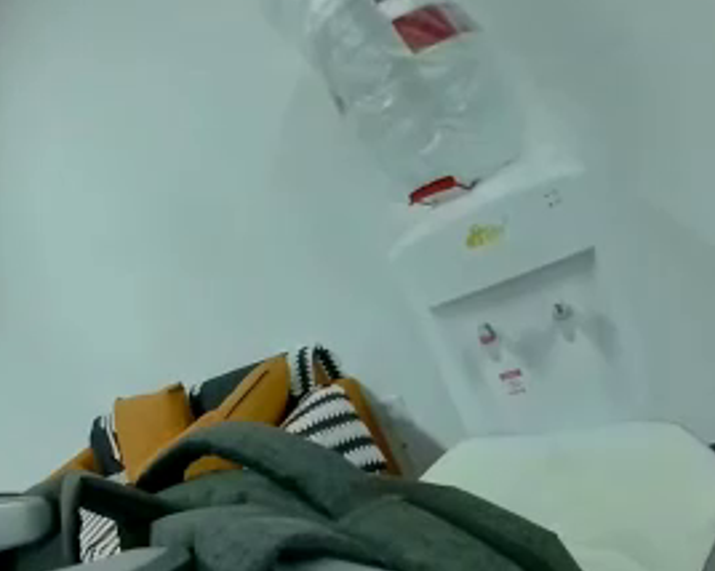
The actual distance between the spot at (36, 246) and the spot at (377, 265) is close to 161.0 centimeters.
Of the pair the spot at (73, 297) and the spot at (377, 265), the one farther out is the spot at (73, 297).
Relative to the camera, the spot at (36, 246) sits at a depth of 149.1 centimeters.
Relative to the camera, the spot at (209, 222) sits at a depth of 113.5 centimeters.
The 3D distance between the spot at (73, 297) and the spot at (209, 222) comes to 93.8 centimeters.
